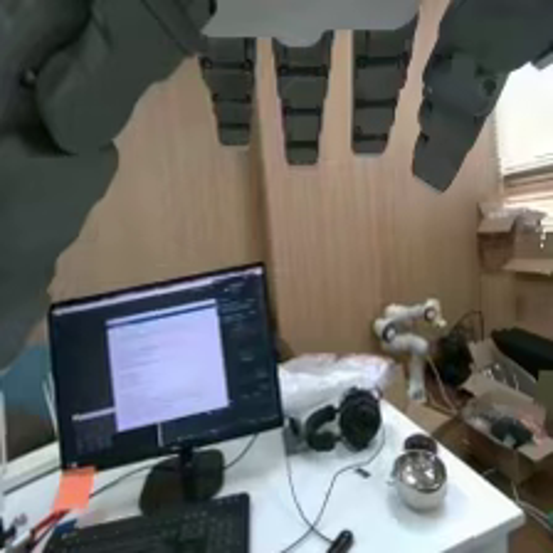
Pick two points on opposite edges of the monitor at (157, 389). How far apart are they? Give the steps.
Actual span ≈ 53.6 cm
Edges: (57, 402), (275, 375)
Span in pixels = √((275 - 57)² + (402 - 375)²) = 220 px
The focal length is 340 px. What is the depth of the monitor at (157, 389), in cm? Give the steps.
Depth = focal length × actual span / span in pixels = 340 × 53.6 / 220 = 82.8 cm
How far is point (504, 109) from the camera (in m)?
3.090
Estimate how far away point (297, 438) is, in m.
0.959
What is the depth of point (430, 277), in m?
3.012
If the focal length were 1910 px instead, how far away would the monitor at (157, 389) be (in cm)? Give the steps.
Depth = focal length × actual span / span in pixels = 1910 × 53.6 / 220 = 465.3 cm
